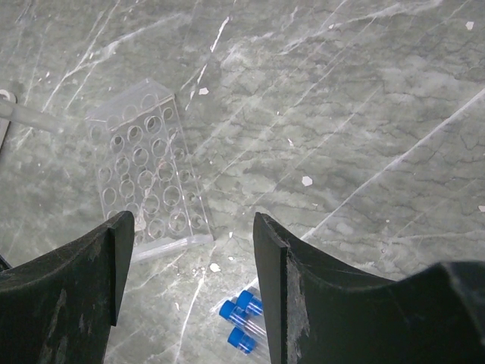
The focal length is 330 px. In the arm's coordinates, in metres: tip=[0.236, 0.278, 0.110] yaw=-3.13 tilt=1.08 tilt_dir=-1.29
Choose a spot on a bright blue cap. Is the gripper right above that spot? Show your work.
Bright blue cap: at (241, 340)
Spot straight below the gripper: (262, 224)
Error right in the image ≈ -0.015 m
Error up in the image ≈ -0.080 m
Image right, in the arm's axes = (cos(yaw), sin(yaw)) = (cos(-3.13), sin(-3.13)) = (-1.000, -0.012)
Image up, in the arm's axes = (-sin(yaw), cos(yaw)) = (0.012, -1.000)
Move = error right * image right + error up * image up = -0.015 * (-1.000, -0.012) + (-0.080) * (0.012, -1.000) = (0.014, 0.080) m
New position = tip + move = (0.236, 0.278) + (0.014, 0.080) = (0.250, 0.358) m
Length of the move = sqrt(0.014^2 + 0.080^2) = 0.081 m
Lined up (within 0.02 m)? 0.081 >= 0.02, so no
